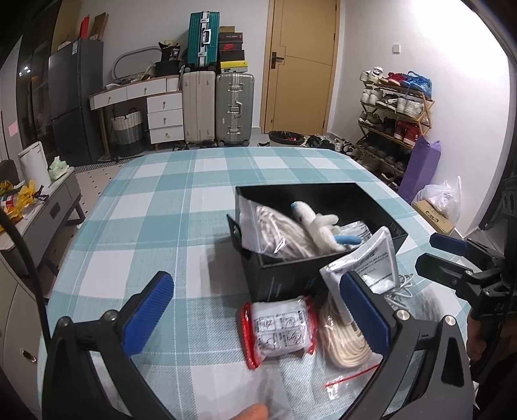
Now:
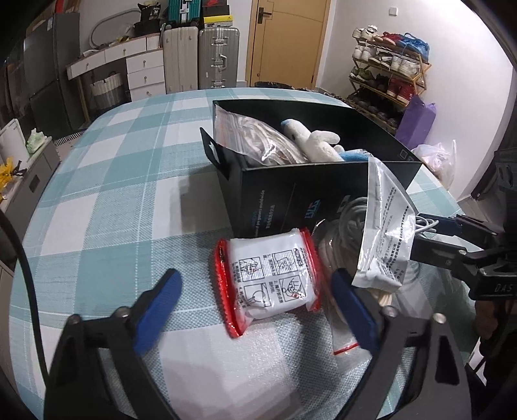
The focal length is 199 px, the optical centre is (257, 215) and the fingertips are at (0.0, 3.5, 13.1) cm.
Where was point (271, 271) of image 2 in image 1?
[280, 325]
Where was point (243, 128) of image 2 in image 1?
[260, 222]
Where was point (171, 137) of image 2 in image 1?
[196, 203]
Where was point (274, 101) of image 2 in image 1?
[285, 186]
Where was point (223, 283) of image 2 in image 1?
[244, 333]
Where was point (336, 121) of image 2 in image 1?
[338, 196]
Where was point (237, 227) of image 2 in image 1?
[253, 293]
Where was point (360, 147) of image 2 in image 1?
[358, 219]
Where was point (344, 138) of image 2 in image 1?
[344, 211]
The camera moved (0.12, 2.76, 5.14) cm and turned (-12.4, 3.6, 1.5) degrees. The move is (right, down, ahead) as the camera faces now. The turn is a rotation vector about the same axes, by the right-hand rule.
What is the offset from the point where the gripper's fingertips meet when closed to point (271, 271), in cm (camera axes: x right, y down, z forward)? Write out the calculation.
In image 1: (280, 325)
Lens distortion: too large to triangulate
Estimated depth: about 11.2 cm
Right of the camera = (x - centre x) * depth / focal length = (271 - 257) * 11.2 / 199 = 0.8 cm
Down from the camera = (y - centre y) * depth / focal length = (271 - 215) * 11.2 / 199 = 3.2 cm
Offset = (right, down, depth) - fingertips = (0.8, 3.2, 11.2) - (0.0, 3.5, 13.1) = (0.8, -0.3, -1.9) cm
Is that point where the fingertips would close? yes
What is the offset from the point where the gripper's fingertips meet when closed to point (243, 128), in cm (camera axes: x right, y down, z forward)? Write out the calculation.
In image 1: (260, 222)
Lens distortion: too large to triangulate
Estimated depth: about 12.8 cm
Right of the camera: about -1.0 cm
Down from the camera: about -6.0 cm
Offset = (right, down, depth) - fingertips = (-1.0, -6.0, 12.8) - (0.0, 3.5, 13.1) = (-1.0, -9.5, -0.3) cm
Is that point where the fingertips would close? no
